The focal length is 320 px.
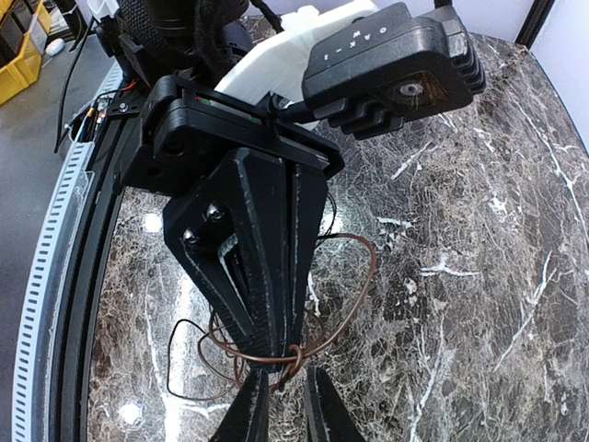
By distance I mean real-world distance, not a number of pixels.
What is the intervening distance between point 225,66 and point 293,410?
274 millimetres

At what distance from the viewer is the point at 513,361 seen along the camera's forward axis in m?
0.25

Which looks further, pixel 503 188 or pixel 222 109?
pixel 503 188

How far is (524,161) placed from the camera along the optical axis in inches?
13.75

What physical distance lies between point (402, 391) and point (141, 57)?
34.9 centimetres

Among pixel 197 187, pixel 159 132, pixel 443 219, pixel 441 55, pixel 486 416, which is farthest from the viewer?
pixel 443 219

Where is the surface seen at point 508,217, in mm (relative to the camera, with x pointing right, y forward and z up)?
(269, 317, 5)

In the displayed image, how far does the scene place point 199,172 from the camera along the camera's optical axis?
11.7cm

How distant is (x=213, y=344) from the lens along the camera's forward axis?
11.00 inches

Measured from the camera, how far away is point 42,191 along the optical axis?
14.22 inches

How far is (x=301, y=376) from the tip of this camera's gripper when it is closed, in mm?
193

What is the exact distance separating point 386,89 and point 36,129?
58.7cm

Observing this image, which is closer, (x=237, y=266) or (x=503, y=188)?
(x=237, y=266)

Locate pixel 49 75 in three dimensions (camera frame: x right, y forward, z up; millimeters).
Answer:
(-496, 482, 305)

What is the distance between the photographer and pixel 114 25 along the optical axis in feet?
1.01

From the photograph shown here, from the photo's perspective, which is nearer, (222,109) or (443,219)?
(222,109)

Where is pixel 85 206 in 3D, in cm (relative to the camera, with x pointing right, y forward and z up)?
(-25.7, 34.7, 1.9)

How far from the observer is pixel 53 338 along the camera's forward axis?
27.9 cm

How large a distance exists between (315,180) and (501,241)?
298 mm

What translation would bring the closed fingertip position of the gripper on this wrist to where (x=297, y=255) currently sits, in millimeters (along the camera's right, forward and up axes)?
(4, 20, 40)

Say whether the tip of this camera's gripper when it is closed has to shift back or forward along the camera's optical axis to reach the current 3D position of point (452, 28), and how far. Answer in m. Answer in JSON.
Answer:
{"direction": "back", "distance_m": 0.030}

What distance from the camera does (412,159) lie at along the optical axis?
0.35m

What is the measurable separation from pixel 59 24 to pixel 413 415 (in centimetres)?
107.1

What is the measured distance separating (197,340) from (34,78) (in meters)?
0.64

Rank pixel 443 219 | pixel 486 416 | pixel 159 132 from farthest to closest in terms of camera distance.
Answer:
1. pixel 443 219
2. pixel 486 416
3. pixel 159 132

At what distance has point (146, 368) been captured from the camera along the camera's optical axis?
27.0cm

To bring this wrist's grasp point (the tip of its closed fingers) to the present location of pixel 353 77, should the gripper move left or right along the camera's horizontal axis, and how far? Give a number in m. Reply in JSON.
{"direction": "right", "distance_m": 0.018}
